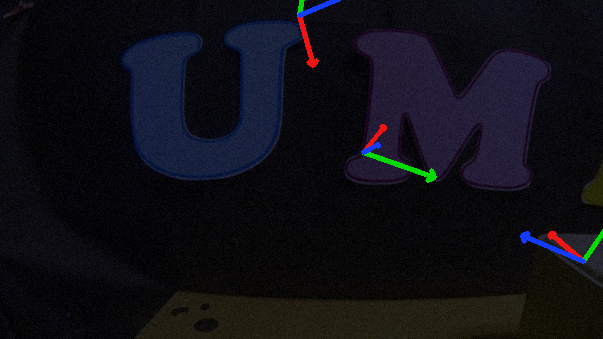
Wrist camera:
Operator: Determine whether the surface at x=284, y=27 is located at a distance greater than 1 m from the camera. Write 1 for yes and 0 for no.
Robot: 0
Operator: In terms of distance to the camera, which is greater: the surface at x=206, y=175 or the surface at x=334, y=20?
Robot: the surface at x=206, y=175
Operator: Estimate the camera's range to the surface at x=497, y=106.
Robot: 0.49 m
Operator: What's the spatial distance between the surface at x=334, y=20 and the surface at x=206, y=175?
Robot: 0.36 m
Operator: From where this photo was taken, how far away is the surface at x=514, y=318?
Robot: 0.50 m
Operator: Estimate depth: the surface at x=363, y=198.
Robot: 0.57 m
